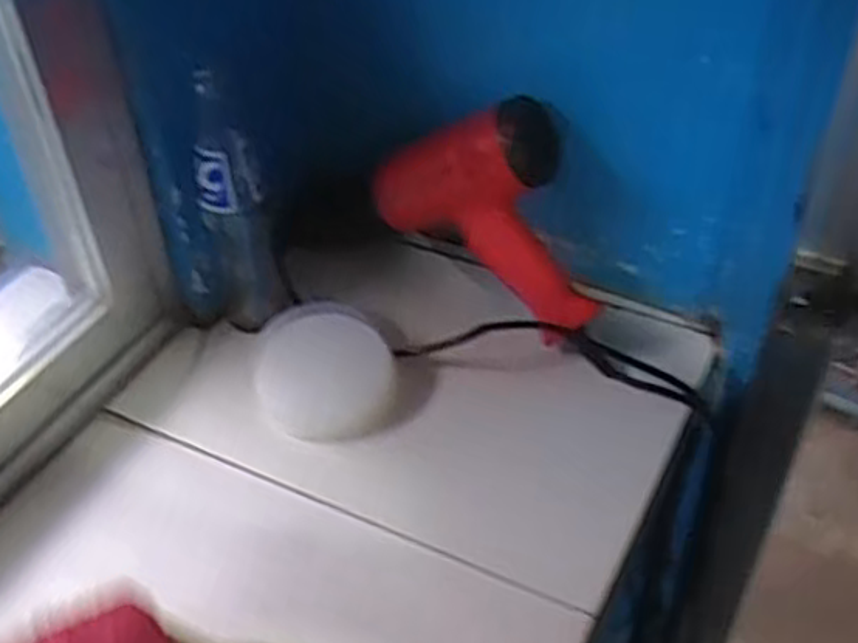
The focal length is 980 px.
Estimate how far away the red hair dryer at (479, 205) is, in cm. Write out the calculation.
Edges: (515, 95), (568, 328)
Real size: about 21.6 cm
Size in pixels = sqrt((568 - 515)^2 + (328 - 95)^2) = 239 px
Distance = focal length * real size / size in pixels = 980 * 21.6 / 239 = 88.6 cm
